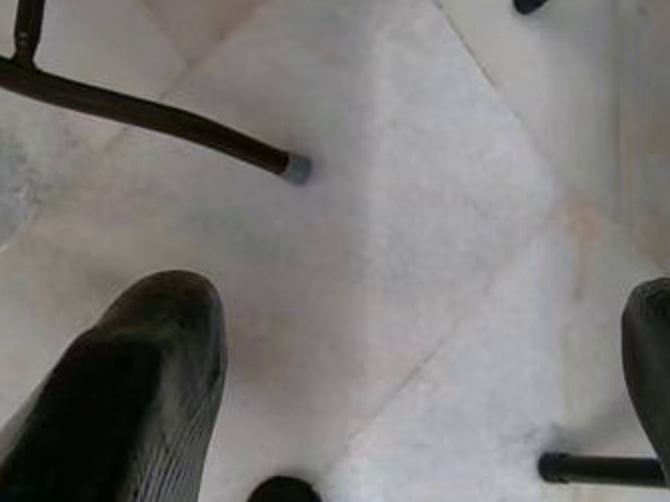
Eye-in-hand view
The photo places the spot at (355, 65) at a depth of 28.1 in.
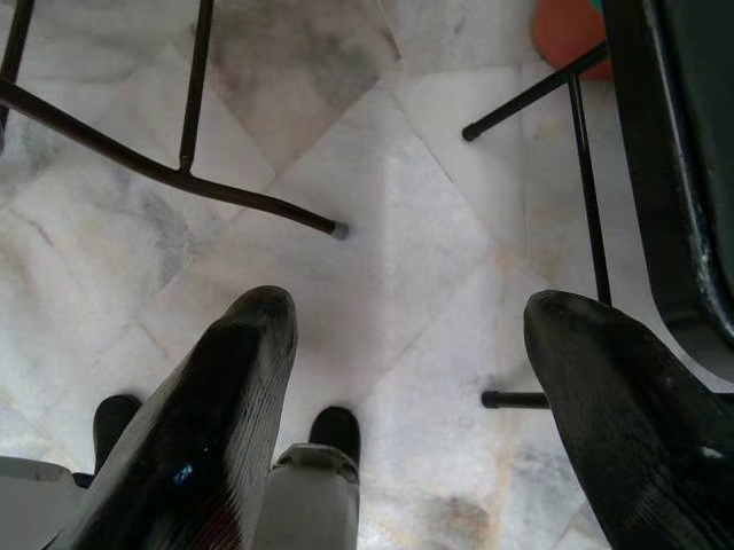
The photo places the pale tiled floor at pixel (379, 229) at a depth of 27.5 in.
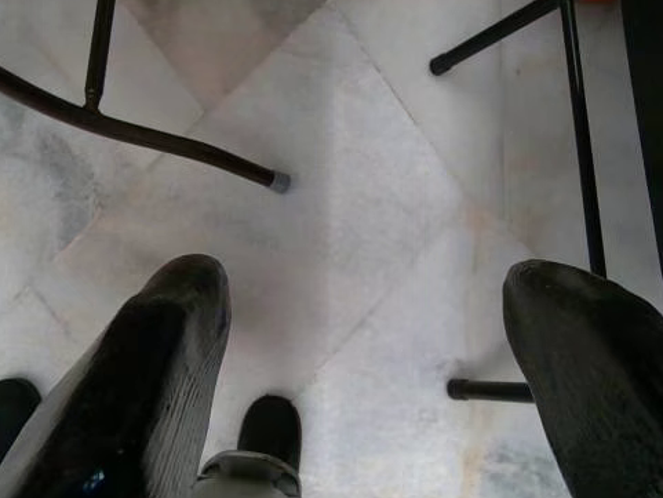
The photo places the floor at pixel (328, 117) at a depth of 27.9 in.
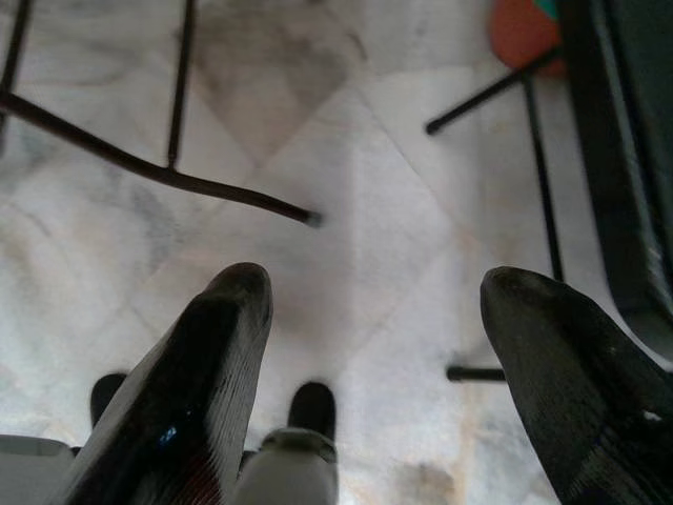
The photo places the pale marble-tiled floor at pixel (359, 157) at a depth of 28.8 in.
